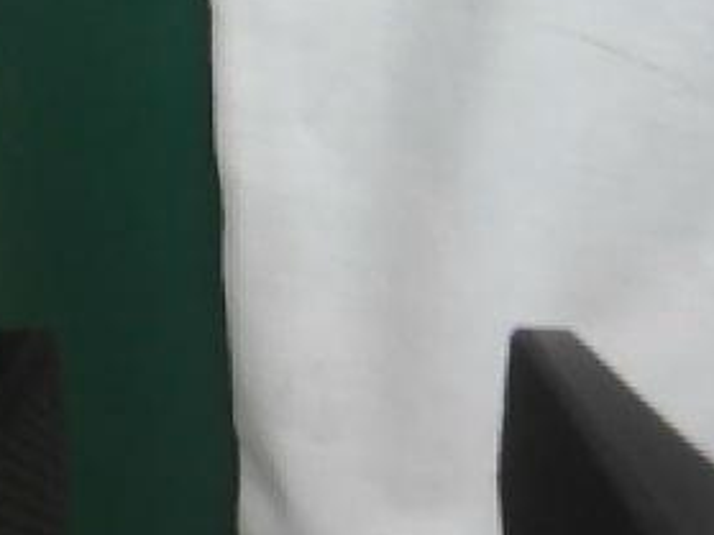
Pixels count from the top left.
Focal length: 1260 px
1. Depth to the spot at pixel column 147, row 382, please. Roughly is fine. Reply in plain English.
About 249 mm.
2. camera to the spot at pixel column 707, row 308 distance pls
Roughly is fine. Reply in plain English.
Estimated at 252 mm.
3. depth from camera for the spot at pixel column 223, row 421
Roughly is fine. Reply in plain English.
Around 252 mm.
